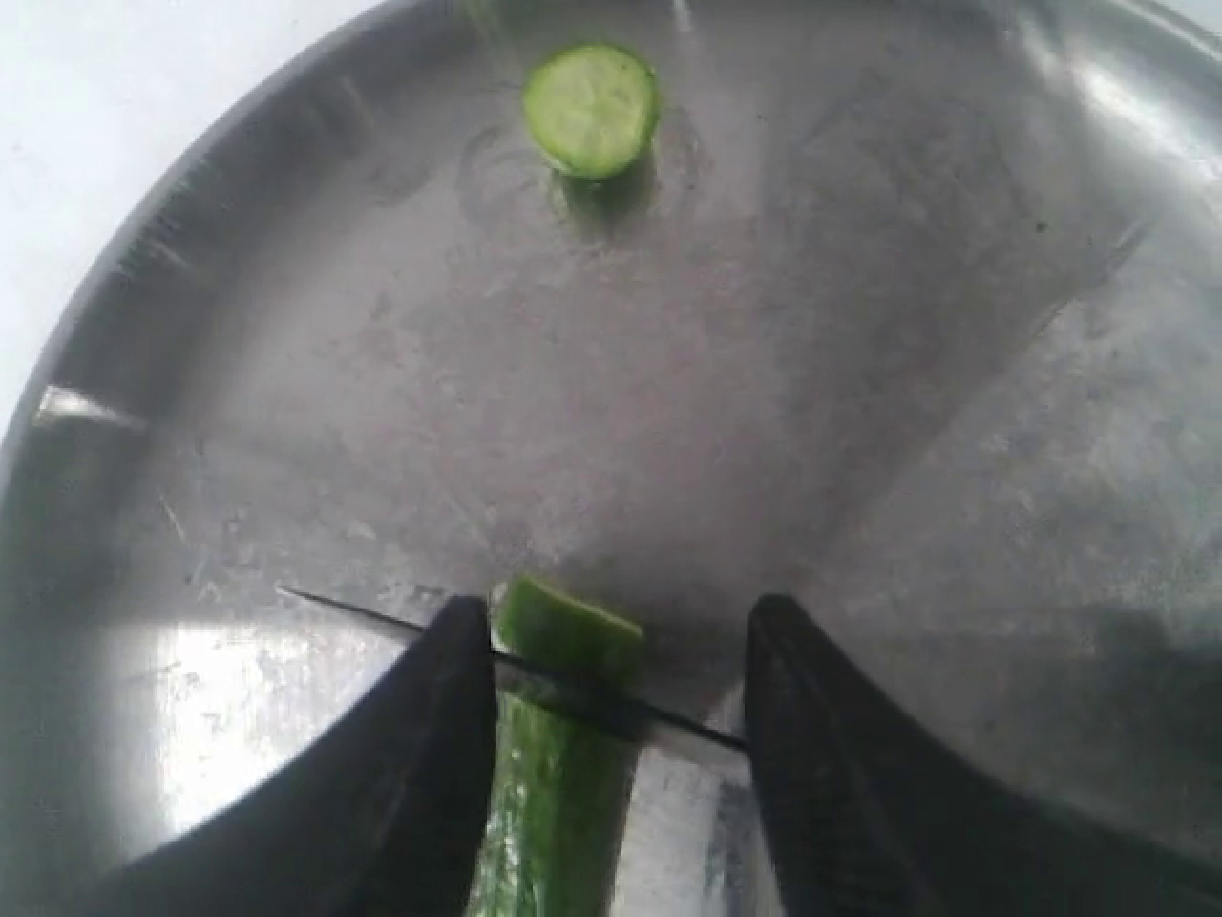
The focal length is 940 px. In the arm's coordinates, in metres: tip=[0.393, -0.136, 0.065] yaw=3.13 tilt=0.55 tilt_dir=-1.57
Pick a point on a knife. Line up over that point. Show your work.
Knife: at (715, 759)
Going straight down, the gripper lands at: (620, 661)
Offset right in the image ≈ 0.015 m
Offset up in the image ≈ -0.017 m
Image right, in the arm's axes = (cos(yaw), sin(yaw)) = (cos(3.13), sin(3.13)) = (-1.000, 0.012)
Image up, in the arm's axes = (-sin(yaw), cos(yaw)) = (-0.012, -1.000)
Move = offset right · image right + offset up · image up = 0.015 · (-1.000, 0.012) + (-0.017) · (-0.012, -1.000) = (-0.015, 0.017) m
Goal = tip + move = (0.393, -0.136) + (-0.015, 0.017) = (0.378, -0.119) m
Length of the move = √((-0.015)² + 0.017²) = 0.023 m
Lined up already (within 0.02 m)? 0.023 ≥ 0.02, so no
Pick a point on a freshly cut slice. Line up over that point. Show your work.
Freshly cut slice: at (592, 104)
Going straight down, the gripper lands at: (620, 661)
Offset right in the image ≈ -0.005 m
Offset up in the image ≈ 0.091 m
Image right, in the arm's axes = (cos(yaw), sin(yaw)) = (cos(3.13), sin(3.13)) = (-1.000, 0.012)
Image up, in the arm's axes = (-sin(yaw), cos(yaw)) = (-0.012, -1.000)
Move = offset right · image right + offset up · image up = -0.005 · (-1.000, 0.012) + 0.091 · (-0.012, -1.000) = (0.004, -0.091) m
Goal = tip + move = (0.393, -0.136) + (0.004, -0.091) = (0.397, -0.227) m
Length of the move = √(0.004² + (-0.091)²) = 0.091 m
Lined up already (within 0.02 m)? 0.091 ≥ 0.02, so no
